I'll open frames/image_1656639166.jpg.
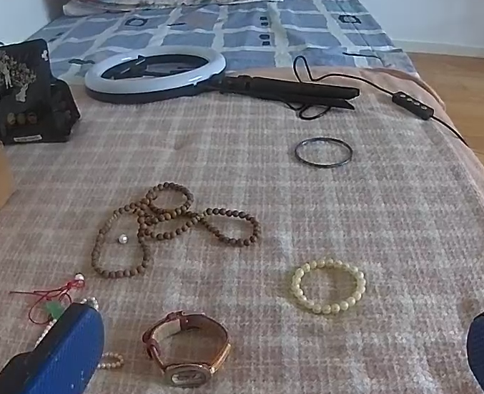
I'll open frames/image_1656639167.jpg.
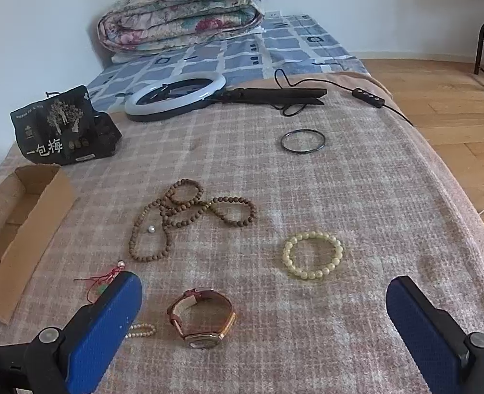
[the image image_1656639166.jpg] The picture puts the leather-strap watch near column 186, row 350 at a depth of thirty-two centimetres.
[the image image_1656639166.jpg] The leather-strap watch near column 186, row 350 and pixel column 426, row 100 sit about fifty-six centimetres from each other.
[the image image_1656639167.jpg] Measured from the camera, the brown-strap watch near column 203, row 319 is twenty-seven centimetres away.
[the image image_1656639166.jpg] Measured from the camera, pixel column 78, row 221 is forty-five centimetres away.
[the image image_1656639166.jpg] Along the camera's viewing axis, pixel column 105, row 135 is fifty-nine centimetres out.
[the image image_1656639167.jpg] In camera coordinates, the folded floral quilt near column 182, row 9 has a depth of one hundred four centimetres.
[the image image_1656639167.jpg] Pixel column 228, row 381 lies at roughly twenty-two centimetres from the camera.
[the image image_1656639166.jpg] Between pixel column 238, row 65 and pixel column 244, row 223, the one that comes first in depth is pixel column 244, row 223.
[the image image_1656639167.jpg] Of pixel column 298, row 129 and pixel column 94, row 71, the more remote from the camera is pixel column 94, row 71.
